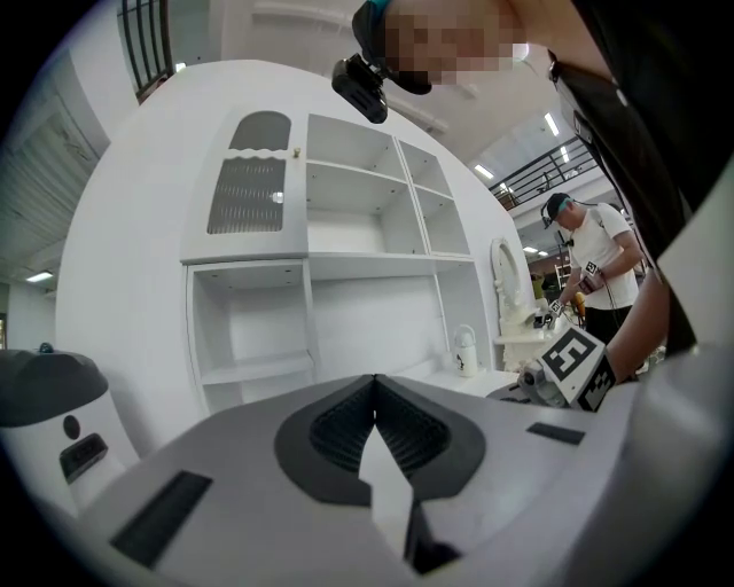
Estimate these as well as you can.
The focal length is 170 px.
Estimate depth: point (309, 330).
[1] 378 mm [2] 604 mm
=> [1]
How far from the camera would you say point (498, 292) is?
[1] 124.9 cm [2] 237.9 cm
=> [1]
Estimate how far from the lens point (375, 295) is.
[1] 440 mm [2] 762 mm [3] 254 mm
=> [2]
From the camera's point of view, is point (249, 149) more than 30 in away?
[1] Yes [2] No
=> [2]
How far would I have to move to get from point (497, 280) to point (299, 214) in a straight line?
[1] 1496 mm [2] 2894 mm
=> [1]
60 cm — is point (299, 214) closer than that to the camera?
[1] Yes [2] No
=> [1]
